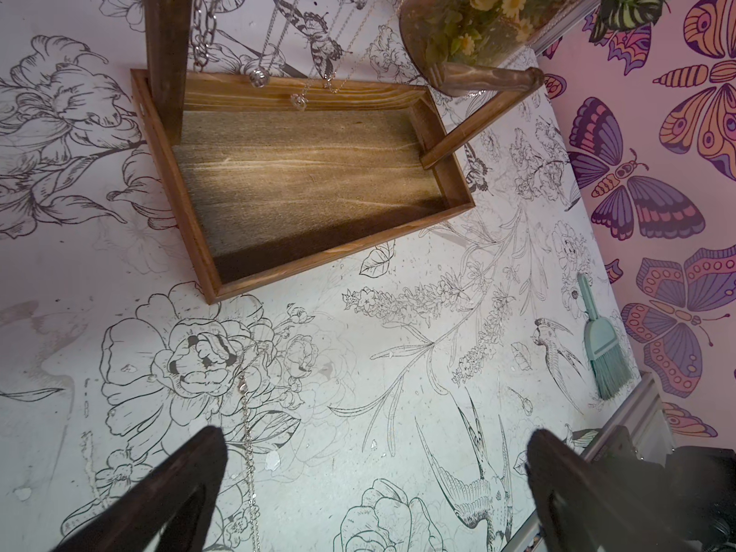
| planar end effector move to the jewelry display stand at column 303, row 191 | 69 mm to the left and 19 mm up |
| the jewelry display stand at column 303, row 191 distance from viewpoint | 288 mm |
